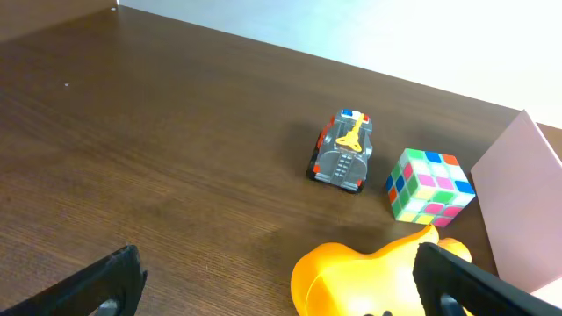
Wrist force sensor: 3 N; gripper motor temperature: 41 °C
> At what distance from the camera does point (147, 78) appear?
Point (147, 78) sits about 43.7 cm away.
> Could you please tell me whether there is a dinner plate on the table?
No, there is no dinner plate on the table.
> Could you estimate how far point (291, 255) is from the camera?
The camera is 25.7 cm from point (291, 255).
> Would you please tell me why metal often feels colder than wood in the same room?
Metal conducts heat away from your skin faster than wood does.
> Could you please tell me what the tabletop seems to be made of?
The tabletop seems to be made of dark brown wood or a wood-look material.
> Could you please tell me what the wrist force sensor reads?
It reads 3 N.
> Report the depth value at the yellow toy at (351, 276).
About 18.8 cm.
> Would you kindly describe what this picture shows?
The picture shows a dark brown tabletop with a small toy car, a colourful puzzle cube, a rounded yellow object and part of a pink item at the right, with dark gripper fingers at the lower edges.
